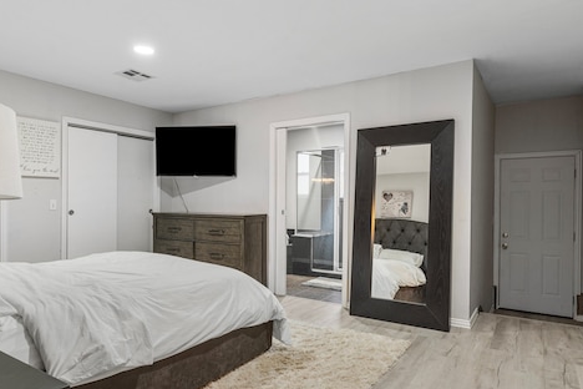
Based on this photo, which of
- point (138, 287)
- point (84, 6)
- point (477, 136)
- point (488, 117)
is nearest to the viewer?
point (138, 287)

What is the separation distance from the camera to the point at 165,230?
488 centimetres

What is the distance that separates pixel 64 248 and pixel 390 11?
13.1 ft

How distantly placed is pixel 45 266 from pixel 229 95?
2986 millimetres

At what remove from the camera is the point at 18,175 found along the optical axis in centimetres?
109

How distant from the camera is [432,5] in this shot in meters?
2.56

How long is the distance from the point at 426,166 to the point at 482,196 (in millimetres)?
976

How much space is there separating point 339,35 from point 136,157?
129 inches

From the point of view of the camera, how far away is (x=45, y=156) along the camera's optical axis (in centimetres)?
404

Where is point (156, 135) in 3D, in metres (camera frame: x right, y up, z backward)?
(-1.80, 0.78, -5.12)

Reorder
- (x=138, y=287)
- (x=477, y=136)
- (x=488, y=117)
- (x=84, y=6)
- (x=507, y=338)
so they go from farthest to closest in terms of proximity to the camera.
1. (x=488, y=117)
2. (x=477, y=136)
3. (x=507, y=338)
4. (x=84, y=6)
5. (x=138, y=287)

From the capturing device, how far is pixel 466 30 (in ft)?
9.53

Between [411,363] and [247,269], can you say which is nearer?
[411,363]

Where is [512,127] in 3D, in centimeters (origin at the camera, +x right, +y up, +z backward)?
(281, 84, -490)

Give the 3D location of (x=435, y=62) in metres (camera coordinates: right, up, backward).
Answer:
(1.31, 1.19, -3.53)

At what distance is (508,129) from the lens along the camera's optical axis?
492cm

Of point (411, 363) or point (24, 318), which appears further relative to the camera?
point (411, 363)

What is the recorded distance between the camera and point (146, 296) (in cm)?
195

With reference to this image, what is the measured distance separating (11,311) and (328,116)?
3.38 metres

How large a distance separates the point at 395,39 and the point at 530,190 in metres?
2.99

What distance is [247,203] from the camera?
15.9 feet

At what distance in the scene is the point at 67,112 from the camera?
4.27 m
